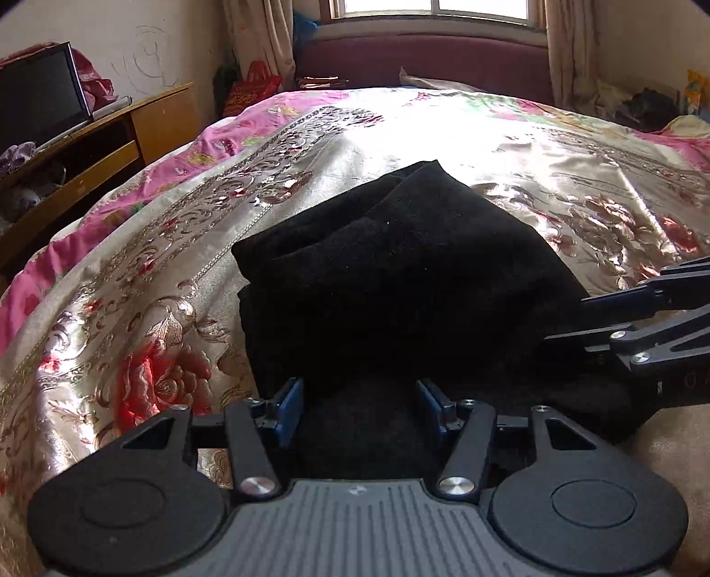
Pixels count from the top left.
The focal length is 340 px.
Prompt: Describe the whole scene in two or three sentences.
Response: A folded piece of black cloth lies on a bed with a shiny, floral-patterned cover, and black gripper parts reach in from the bottom and right of the view. Behind the bed are a window with curtains and a dark reddish headboard. A screen stands on a wooden unit at the left.

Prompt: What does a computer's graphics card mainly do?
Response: It processes and produces the images shown on the screen.

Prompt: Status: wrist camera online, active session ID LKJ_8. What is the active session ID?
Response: LKJ_8

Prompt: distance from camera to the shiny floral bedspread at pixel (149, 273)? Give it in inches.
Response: 11.7 inches

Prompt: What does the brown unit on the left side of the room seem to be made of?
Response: Wood

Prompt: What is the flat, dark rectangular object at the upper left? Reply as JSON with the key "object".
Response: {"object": "television"}

